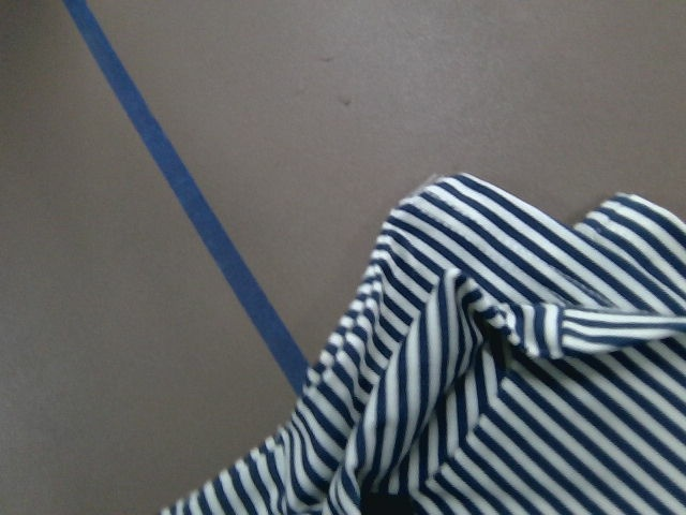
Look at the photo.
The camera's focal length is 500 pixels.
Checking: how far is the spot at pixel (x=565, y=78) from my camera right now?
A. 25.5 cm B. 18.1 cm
B
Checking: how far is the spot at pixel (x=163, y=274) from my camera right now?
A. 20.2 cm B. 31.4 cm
A
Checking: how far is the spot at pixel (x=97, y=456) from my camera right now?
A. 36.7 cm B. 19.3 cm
B
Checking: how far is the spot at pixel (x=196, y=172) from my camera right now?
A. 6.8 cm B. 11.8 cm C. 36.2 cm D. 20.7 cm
D
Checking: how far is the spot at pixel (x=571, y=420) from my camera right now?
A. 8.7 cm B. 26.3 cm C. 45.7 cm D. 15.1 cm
D
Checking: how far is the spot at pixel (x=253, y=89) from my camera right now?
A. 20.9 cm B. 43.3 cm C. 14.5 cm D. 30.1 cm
A
